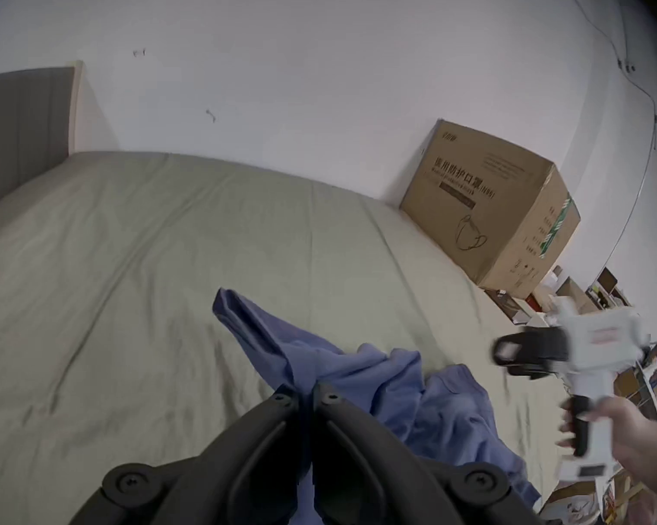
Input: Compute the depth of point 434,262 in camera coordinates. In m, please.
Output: 0.711
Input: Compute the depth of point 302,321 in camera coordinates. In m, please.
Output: 0.314
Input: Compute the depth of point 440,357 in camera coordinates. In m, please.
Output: 0.357
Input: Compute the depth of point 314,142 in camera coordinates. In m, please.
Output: 0.913
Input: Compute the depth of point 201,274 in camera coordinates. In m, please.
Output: 0.311
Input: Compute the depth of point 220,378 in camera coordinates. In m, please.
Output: 0.206
